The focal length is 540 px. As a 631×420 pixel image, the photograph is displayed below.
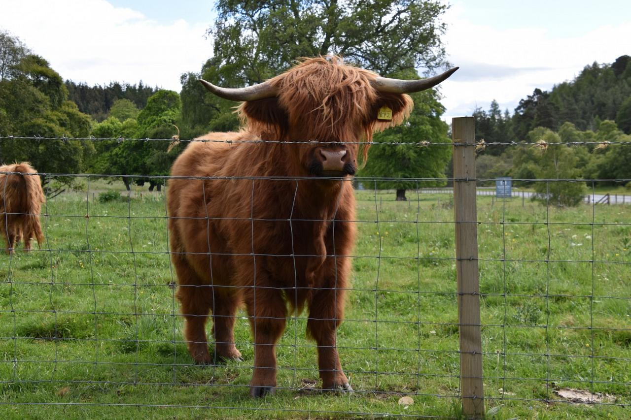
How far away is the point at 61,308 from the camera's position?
237 inches

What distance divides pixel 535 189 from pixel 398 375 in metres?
22.4

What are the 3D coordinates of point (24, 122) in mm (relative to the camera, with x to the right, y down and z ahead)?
(-14508, -4373, 26844)

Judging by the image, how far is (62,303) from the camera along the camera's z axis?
6.16m

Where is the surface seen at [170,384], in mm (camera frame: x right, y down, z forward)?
(-1091, 1311, 4047)

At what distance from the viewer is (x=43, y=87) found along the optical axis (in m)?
28.9

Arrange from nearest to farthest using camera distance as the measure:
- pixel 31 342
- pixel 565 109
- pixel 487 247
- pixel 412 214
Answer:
pixel 31 342 < pixel 487 247 < pixel 412 214 < pixel 565 109

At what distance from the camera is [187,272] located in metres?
5.12

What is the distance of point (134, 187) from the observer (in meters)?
46.9

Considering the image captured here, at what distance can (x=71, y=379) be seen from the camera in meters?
4.18

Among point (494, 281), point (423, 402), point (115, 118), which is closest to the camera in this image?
point (423, 402)

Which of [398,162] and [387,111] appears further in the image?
[398,162]

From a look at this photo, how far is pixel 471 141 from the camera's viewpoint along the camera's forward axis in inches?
122

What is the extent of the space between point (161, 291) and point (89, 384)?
8.68 feet

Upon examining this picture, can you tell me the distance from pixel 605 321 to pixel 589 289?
1.23 meters

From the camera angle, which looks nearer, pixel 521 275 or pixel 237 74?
pixel 521 275

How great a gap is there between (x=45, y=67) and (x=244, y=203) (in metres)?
29.6

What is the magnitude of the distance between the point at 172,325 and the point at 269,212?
7.45ft

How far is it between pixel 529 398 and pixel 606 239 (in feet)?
20.7

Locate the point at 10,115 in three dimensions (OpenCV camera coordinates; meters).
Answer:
(-15.21, -4.70, 26.88)

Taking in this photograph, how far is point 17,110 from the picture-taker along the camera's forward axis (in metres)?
27.1

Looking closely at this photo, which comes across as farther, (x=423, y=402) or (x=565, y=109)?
(x=565, y=109)

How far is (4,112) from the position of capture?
87.4ft
